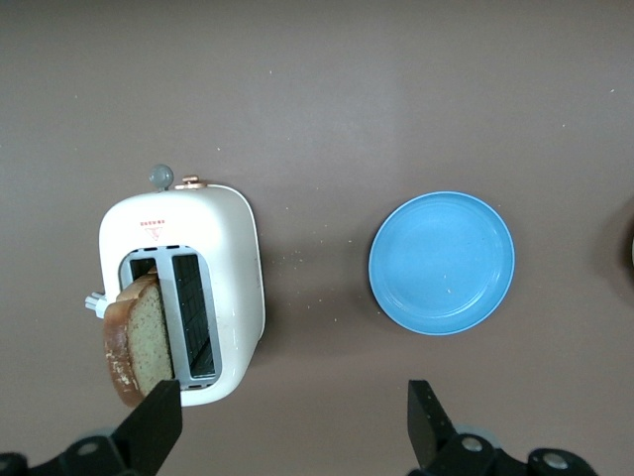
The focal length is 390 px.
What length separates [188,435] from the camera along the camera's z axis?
582mm

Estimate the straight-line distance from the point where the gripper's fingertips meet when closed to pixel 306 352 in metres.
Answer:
0.409

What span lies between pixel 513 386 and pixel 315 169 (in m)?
0.438

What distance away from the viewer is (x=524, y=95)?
50.6 cm

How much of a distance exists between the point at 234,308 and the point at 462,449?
12.11 inches

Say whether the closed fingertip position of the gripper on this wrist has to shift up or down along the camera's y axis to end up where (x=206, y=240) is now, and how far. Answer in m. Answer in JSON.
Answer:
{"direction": "up", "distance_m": 0.064}

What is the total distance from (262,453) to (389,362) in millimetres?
244

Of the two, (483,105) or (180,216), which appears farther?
(483,105)

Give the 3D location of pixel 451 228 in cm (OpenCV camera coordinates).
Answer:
(18.0, -1.9, 52.6)

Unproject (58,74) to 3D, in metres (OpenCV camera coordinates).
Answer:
(-0.338, -0.216, 0.492)

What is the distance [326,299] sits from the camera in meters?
0.548

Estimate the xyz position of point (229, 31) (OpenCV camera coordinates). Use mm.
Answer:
(-116, -269, 487)

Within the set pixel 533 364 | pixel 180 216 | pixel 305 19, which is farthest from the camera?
pixel 533 364

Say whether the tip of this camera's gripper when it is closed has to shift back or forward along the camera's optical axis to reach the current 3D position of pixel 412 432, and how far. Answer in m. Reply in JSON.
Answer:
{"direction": "back", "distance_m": 0.022}

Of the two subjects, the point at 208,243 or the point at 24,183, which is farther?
the point at 24,183

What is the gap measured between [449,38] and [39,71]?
53.1cm

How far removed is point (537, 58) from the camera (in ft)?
1.634

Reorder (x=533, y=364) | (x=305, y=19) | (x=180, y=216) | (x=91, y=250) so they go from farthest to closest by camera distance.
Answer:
(x=533, y=364), (x=91, y=250), (x=305, y=19), (x=180, y=216)

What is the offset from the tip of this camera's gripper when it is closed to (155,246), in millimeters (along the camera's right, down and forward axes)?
(-147, -58, 201)

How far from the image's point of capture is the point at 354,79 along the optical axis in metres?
0.499

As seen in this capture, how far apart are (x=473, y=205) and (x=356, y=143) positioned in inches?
6.99

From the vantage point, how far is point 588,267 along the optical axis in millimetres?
546

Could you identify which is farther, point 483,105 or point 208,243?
point 483,105

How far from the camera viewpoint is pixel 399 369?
567 mm

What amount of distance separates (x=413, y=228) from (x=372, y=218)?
5.7 centimetres

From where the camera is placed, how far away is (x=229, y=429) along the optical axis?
22.86 inches

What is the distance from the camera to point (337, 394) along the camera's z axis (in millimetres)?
573
